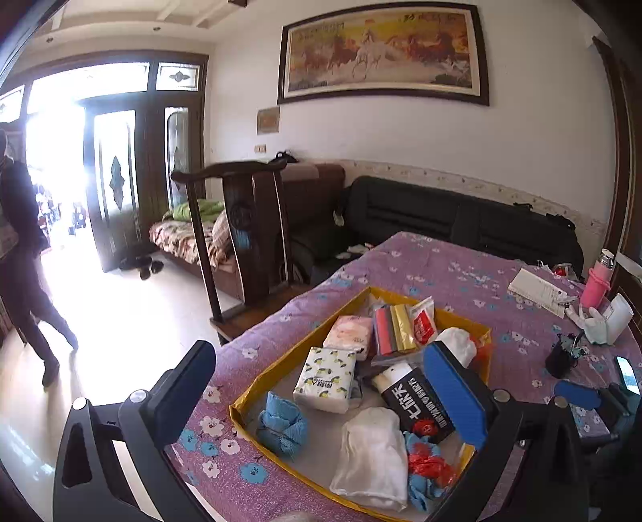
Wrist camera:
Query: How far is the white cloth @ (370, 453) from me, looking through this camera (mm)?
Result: 181 mm
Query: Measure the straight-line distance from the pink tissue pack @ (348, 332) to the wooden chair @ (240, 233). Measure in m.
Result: 0.627 m
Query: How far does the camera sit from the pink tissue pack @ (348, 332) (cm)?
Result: 30.7 cm
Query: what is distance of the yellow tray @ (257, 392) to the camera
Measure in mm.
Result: 235 mm
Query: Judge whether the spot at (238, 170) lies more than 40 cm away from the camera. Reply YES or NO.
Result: YES
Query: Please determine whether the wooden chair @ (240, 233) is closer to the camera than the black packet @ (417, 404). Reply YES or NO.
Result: NO
